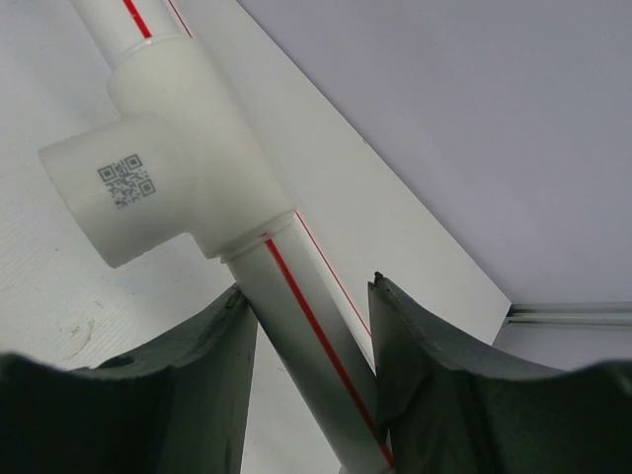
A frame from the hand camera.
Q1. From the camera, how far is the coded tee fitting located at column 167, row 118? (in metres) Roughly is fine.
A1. 0.10 m.

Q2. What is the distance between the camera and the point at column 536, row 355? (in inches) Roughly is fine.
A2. 25 in.

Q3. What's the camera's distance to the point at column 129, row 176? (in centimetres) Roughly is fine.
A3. 10 cm.

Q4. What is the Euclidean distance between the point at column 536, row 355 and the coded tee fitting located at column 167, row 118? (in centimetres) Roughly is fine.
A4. 70 cm.

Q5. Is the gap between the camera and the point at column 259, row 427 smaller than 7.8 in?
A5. Nope.

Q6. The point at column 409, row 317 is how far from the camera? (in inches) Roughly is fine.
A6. 4 in.

